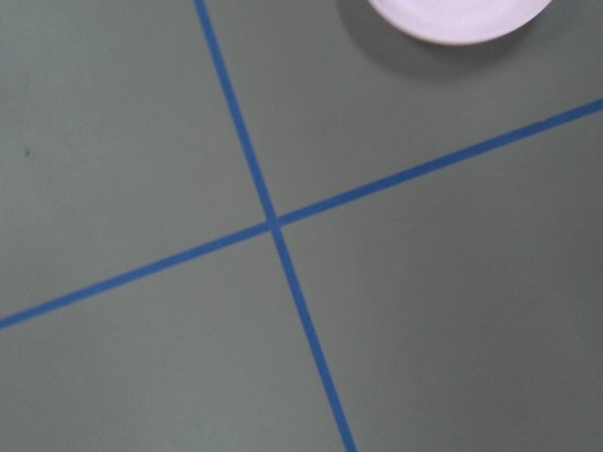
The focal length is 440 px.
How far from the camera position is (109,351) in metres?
0.435

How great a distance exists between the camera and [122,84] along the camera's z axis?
17.07 inches

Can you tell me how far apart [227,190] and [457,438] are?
319 millimetres

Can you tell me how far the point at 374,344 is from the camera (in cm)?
41.3

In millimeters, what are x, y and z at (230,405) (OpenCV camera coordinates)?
(-69, 172, 424)

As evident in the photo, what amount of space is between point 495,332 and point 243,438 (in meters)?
0.259

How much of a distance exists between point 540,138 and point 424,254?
5.89 inches

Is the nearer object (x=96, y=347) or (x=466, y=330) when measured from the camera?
(x=466, y=330)

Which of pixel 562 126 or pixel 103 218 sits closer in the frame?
pixel 562 126

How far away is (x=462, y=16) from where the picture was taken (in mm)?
400

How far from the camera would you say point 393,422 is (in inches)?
16.20

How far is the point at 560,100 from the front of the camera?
39.9cm

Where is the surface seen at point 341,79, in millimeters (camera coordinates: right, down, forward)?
(38, -141, 416)

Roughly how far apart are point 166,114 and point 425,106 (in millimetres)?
250

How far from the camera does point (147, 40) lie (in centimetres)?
43.1

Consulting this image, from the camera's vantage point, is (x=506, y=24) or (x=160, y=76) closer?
(x=506, y=24)

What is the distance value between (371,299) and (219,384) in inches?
6.68

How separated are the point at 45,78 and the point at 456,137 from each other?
1.344 ft

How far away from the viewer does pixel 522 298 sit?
0.402 metres

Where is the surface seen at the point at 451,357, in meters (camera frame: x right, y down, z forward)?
(0.140, 0.121, 0.407)

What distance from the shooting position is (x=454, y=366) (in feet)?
1.335
